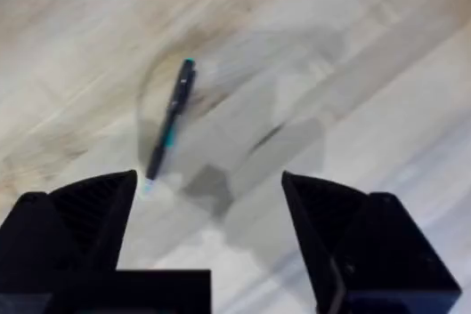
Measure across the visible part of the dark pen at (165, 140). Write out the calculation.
Physical size ≈ 13.9 cm
Opposite edges: (149, 189), (192, 60)
Size in the image = √((192 - 149)² + (189 - 60)²) = 136 px
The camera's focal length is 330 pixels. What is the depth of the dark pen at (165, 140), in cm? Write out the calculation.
Distance from the camera = focal length × physical size / size in the image = 330 × 13.9 / 136 = 33.7 cm
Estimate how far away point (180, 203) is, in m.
0.343
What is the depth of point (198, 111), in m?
0.336
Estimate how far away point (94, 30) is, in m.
0.329
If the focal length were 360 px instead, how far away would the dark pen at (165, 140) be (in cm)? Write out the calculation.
Distance from the camera = focal length × physical size / size in the image = 360 × 13.9 / 136 = 36.8 cm
